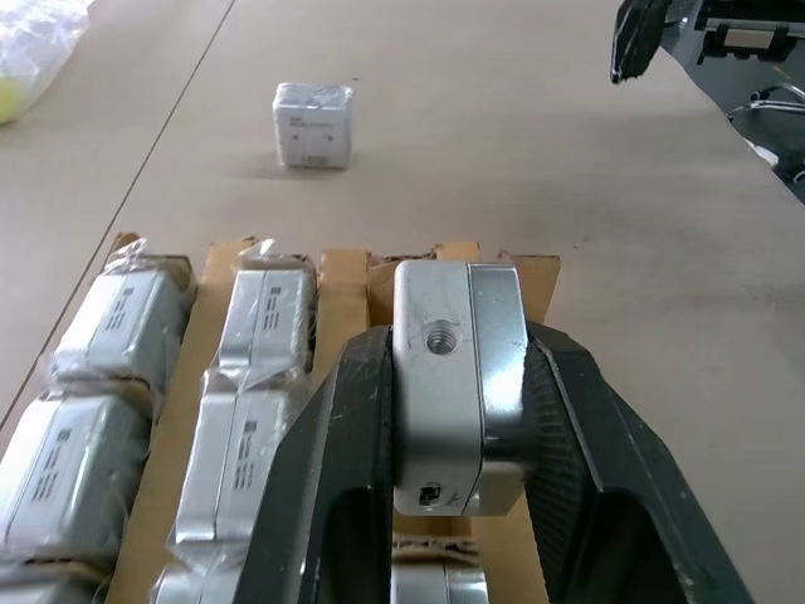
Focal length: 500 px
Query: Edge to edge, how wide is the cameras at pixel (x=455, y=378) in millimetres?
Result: 20 mm.
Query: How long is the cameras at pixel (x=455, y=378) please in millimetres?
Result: 44 mm.
